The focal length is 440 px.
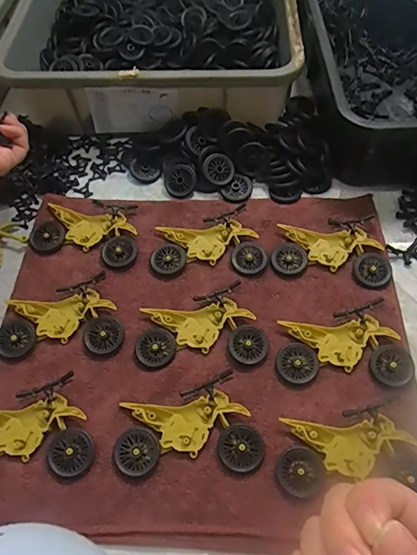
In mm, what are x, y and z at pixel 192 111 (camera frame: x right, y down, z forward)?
(-19, -196, 516)

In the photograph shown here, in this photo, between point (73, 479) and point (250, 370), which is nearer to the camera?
point (73, 479)

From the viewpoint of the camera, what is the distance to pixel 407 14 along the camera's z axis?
23.47 inches

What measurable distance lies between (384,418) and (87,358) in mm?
267

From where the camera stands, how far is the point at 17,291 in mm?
450

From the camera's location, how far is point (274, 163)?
0.509 meters

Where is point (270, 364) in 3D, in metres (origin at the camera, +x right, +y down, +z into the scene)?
(0.057, 0.080, 0.402)

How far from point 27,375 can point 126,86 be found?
330mm

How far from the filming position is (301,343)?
407mm

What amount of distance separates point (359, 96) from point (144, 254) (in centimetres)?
37.3

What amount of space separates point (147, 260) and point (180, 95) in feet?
0.665

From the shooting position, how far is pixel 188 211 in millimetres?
503

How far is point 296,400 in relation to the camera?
386mm

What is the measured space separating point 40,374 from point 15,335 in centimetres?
4.7

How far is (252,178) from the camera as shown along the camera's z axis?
1.707 ft

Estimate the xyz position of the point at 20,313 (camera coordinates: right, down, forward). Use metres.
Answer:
(-0.185, 0.036, 0.430)

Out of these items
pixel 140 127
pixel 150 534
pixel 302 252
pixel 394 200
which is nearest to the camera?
pixel 150 534

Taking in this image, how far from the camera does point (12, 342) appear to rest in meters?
0.415

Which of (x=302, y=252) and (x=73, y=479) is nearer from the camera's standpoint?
(x=73, y=479)

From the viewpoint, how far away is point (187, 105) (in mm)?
524

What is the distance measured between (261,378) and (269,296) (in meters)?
0.086

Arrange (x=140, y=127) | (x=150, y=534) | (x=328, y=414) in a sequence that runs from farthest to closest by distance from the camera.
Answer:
(x=140, y=127)
(x=328, y=414)
(x=150, y=534)

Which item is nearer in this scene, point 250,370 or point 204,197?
point 250,370
